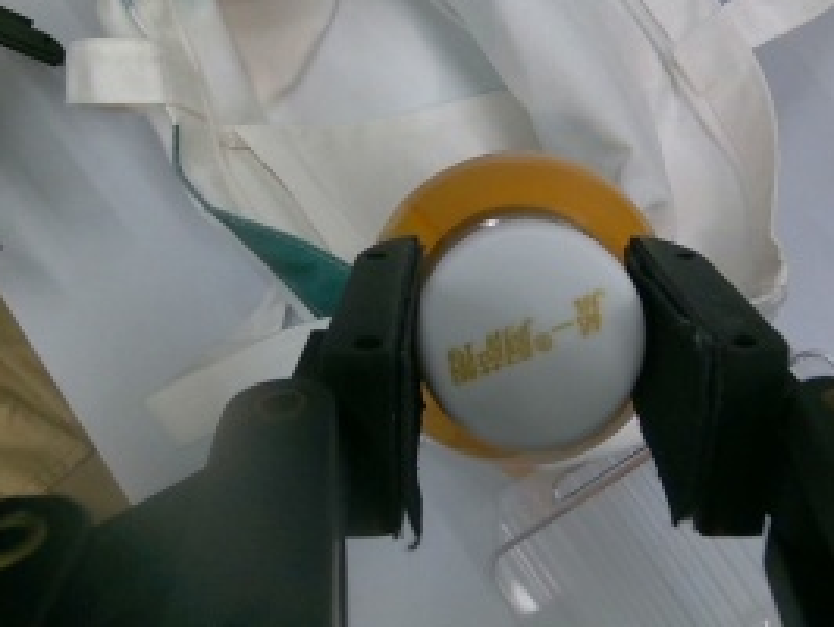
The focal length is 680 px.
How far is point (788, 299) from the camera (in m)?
0.328
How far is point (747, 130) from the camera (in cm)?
27.1
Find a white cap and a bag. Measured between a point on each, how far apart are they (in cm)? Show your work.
White cap: pixel (531, 315), depth: about 8.7 cm
Bag: pixel (377, 26), depth: about 33.3 cm
Difference across the image: about 12.9 cm
Depth difference = 33.3 - 8.7 = 24.6 cm
Distance = sqrt(difference across the image^2 + depth difference^2) = sqrt(12.9^2 + 24.6^2) = 27.8 cm
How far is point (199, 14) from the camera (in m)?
0.279
